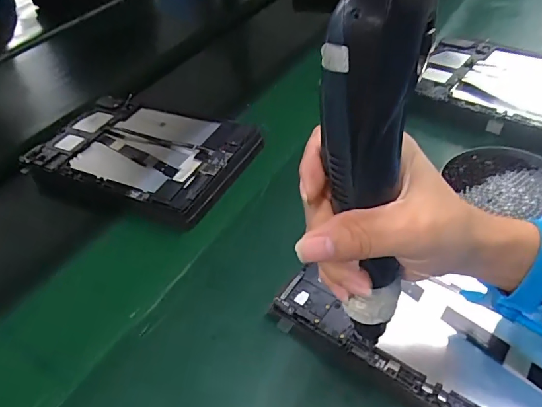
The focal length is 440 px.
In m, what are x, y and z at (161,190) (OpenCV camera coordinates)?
(-0.110, -0.013, 0.444)

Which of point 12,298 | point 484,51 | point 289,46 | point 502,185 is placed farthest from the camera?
point 289,46

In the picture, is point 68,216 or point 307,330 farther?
point 68,216

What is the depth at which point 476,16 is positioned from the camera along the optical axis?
68.1 cm

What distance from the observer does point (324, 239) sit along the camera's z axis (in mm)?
209

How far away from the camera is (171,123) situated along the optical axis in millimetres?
536

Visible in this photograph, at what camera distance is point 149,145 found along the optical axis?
0.51m

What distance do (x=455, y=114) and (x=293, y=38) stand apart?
53.9cm

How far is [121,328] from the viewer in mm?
365

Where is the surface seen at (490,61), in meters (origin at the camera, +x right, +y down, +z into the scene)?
(0.265, -0.172, 0.537)

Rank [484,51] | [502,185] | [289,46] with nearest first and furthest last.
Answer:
1. [502,185]
2. [484,51]
3. [289,46]

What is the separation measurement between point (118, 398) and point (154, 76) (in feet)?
3.43

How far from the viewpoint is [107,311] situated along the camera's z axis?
387mm

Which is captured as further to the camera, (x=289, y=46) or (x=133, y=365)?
(x=289, y=46)

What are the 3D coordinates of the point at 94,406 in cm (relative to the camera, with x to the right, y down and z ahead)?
(-12.5, 14.4, 31.4)

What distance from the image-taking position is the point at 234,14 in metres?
1.02

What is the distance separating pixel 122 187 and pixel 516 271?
0.37 m

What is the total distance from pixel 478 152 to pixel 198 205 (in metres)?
0.28

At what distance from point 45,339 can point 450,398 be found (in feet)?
1.02

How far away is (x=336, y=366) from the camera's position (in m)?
0.32

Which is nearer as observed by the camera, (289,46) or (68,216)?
(68,216)

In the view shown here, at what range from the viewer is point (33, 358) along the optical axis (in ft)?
1.15

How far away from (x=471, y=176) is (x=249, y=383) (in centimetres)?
27.6
